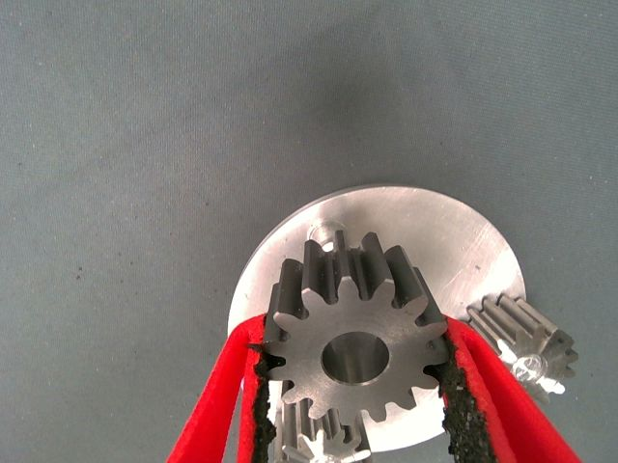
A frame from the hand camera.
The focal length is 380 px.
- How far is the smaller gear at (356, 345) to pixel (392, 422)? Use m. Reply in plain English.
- The estimated distance from pixel (392, 422) to the smaller gear at (356, 345) is 0.126 meters.
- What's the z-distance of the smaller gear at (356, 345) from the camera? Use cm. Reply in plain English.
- Along the camera's viewing axis, the smaller gear at (356, 345) is 9.1 centimeters out.
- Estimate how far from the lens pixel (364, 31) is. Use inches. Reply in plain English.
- Pixel (364, 31) lies at roughly 5.6 inches from the camera.
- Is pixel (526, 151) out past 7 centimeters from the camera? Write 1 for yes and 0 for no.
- 1
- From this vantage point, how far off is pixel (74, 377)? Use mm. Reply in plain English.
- In camera coordinates, pixel (74, 377) has a depth of 176 millimeters.
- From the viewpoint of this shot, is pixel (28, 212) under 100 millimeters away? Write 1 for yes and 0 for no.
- 0
